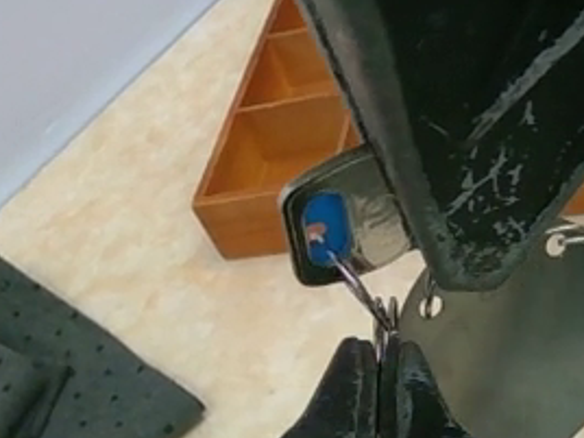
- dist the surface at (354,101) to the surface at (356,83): 10 millimeters
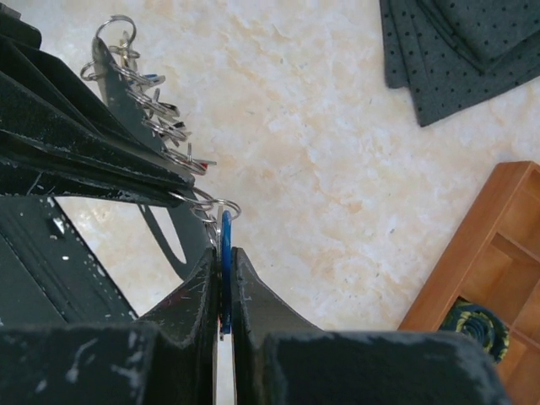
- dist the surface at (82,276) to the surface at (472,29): 505 millimeters
